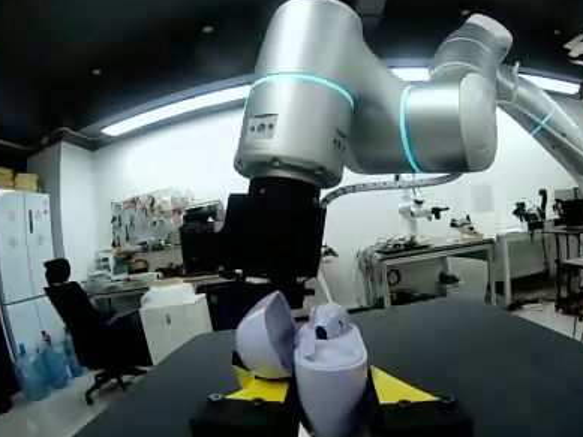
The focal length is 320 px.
> How far would I have to move to get from pixel (93, 419) to pixel (525, 12) in a straight line (cm)?
446
> Camera distance of pixel (483, 376) (cm)?
30
> Which would the camera see as farther away: pixel (384, 280) or pixel (144, 123)?
pixel (144, 123)
> Tell me: pixel (93, 419) or pixel (340, 253), which is nearer the camera?
pixel (93, 419)
> what depth is pixel (508, 337) at
I need it in cm.
38
